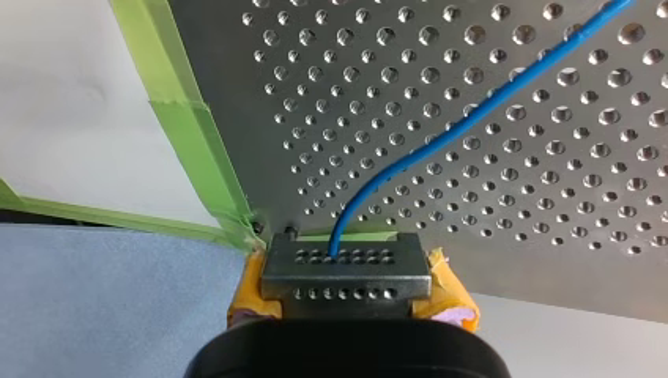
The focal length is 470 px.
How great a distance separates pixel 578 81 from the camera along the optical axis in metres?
0.21

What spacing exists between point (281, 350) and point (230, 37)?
0.676 feet

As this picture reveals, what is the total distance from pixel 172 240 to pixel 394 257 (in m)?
0.37

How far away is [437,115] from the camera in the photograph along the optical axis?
0.821 feet

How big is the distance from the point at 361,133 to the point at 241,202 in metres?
0.13

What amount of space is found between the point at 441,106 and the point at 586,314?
201 millimetres

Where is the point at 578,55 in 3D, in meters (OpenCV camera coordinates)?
(0.104, -0.063, 0.204)

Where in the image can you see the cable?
(441, 137)

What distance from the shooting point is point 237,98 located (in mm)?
285

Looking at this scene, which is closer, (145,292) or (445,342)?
(445,342)

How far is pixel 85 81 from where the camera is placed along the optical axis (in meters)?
0.32

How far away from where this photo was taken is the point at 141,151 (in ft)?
1.17

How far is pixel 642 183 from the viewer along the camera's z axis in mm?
242

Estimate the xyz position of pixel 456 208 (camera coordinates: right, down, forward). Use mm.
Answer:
(75, 4, 296)

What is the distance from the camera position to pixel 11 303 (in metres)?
0.56

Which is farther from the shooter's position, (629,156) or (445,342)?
(629,156)

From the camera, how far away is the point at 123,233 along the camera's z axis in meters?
0.47

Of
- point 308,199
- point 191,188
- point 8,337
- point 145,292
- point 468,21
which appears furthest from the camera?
point 8,337
